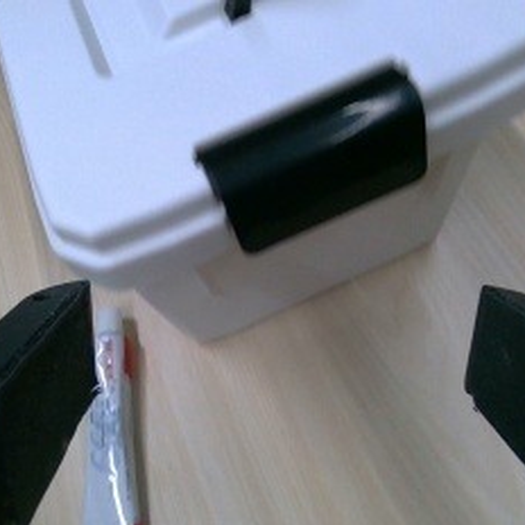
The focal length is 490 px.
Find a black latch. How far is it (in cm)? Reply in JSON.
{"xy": [295, 170], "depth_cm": 14.7}
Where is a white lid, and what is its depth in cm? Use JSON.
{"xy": [141, 75], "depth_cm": 16.9}
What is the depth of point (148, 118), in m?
0.160
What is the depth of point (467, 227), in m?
0.281
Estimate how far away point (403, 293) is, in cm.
27.2
